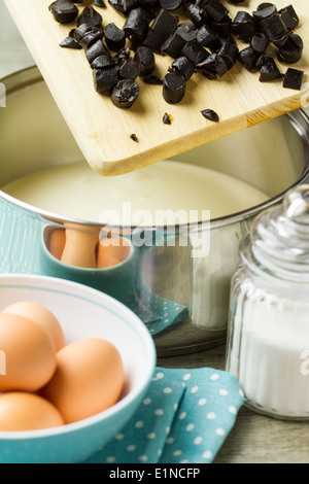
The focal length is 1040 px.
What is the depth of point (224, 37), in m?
0.787
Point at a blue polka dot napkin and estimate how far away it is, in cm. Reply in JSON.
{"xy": [178, 419], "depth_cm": 67.5}
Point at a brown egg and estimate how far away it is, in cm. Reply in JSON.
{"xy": [86, 379], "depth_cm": 62.3}
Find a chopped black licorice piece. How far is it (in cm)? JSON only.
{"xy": [161, 30], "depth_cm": 77.5}
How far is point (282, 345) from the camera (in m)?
0.669
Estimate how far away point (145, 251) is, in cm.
68.6
